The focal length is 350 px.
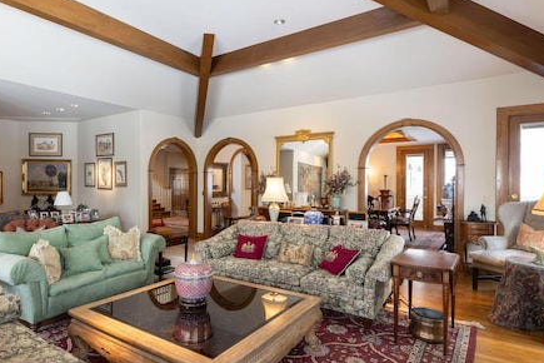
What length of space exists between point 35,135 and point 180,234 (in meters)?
5.12

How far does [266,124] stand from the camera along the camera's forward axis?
7602 mm

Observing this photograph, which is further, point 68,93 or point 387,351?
point 68,93

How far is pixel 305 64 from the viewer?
231 inches

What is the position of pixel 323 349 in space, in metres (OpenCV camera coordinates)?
(0.40, 1.38, 2.89)

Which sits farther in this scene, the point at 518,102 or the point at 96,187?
the point at 96,187

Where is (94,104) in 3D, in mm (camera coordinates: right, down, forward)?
(-3378, -1454, 6332)

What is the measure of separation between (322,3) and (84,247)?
12.7ft

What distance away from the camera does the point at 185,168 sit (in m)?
13.8

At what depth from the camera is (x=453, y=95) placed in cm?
596

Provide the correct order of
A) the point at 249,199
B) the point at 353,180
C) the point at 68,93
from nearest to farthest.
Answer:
the point at 68,93
the point at 353,180
the point at 249,199

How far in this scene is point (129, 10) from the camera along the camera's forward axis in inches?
164

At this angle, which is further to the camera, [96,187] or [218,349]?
[96,187]

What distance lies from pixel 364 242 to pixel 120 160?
5549mm

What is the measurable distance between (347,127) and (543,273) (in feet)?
13.1

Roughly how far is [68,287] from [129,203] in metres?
4.24

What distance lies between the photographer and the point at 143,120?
6.98 m

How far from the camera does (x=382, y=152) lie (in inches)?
443

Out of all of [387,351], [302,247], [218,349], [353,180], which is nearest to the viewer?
[218,349]

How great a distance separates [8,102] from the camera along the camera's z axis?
5837 mm

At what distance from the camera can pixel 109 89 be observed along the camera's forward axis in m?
5.87

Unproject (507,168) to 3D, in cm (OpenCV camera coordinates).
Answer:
(340, -18, 562)

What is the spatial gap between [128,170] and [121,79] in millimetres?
2145
